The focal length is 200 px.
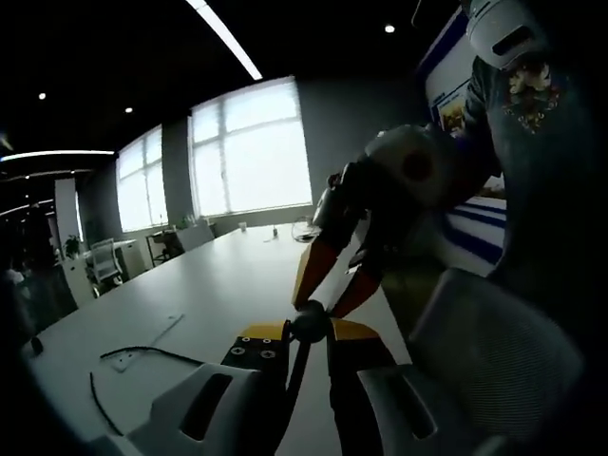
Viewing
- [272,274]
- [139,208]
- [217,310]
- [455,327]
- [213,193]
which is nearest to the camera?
[455,327]

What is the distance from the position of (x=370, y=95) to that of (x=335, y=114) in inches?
20.78

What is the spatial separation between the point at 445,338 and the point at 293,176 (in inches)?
94.78

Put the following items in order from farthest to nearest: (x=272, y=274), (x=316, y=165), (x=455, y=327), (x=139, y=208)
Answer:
1. (x=139, y=208)
2. (x=316, y=165)
3. (x=272, y=274)
4. (x=455, y=327)

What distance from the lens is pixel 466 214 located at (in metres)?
1.302

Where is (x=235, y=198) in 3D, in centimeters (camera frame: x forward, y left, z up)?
(265.7, 97.8, 44.4)

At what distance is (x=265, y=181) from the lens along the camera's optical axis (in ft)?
8.295

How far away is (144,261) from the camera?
3134mm

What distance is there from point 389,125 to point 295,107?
3.934 feet

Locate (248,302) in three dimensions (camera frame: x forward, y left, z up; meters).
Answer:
(0.558, 0.171, -0.218)

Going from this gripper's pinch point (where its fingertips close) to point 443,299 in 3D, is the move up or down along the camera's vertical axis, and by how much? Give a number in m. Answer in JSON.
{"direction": "down", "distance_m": 0.057}

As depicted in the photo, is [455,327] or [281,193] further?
[281,193]

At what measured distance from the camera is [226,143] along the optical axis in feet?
8.292

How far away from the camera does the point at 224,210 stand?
272.9cm

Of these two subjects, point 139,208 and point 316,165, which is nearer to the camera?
point 316,165

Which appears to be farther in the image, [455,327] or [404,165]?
[455,327]

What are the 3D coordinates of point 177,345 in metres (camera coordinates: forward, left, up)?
(0.344, 0.303, -0.273)

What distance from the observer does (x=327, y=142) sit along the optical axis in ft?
7.341

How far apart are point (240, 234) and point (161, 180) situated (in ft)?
8.187

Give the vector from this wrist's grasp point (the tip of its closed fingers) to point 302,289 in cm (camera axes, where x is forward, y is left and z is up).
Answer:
(1.2, 0.5, 2.0)

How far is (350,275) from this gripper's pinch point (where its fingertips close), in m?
0.051

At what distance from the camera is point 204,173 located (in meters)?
2.687

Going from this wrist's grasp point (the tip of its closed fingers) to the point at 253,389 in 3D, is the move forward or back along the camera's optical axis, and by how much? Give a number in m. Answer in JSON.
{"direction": "back", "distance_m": 0.068}

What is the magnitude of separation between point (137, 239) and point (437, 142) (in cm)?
474.9

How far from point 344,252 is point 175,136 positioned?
11.120 ft

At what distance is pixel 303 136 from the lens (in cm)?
231.5

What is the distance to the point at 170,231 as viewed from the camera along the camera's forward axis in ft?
8.538
